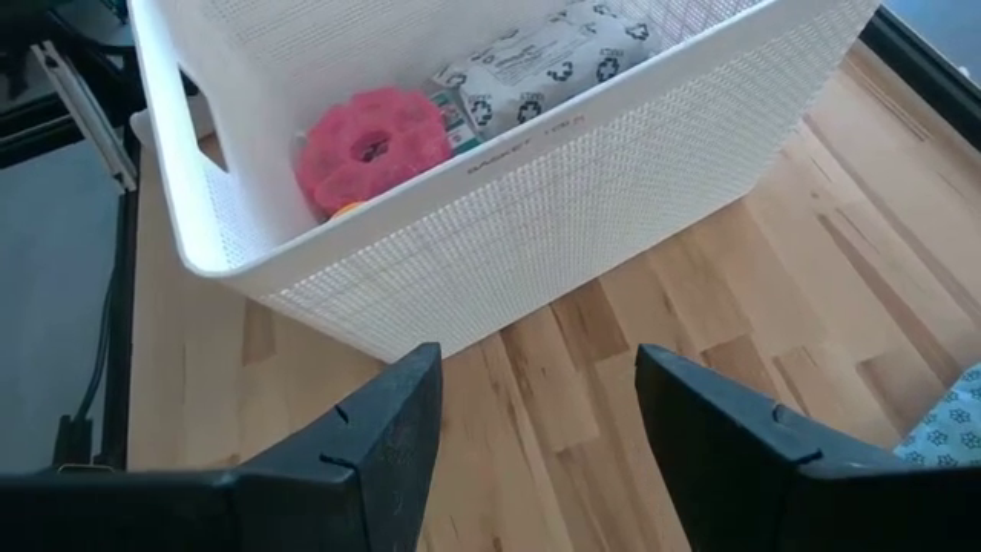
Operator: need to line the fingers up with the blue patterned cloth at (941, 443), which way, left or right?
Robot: For the blue patterned cloth at (941, 443), it's right.
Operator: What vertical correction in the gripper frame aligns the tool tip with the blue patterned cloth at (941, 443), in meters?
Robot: It's 0.138 meters down in the gripper's frame.
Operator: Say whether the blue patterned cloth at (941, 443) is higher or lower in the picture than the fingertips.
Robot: The blue patterned cloth at (941, 443) is lower in the picture.
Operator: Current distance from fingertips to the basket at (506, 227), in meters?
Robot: I'd put it at 0.150 meters.
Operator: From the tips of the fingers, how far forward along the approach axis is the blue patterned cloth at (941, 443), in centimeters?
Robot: Something like 14.2 centimeters.
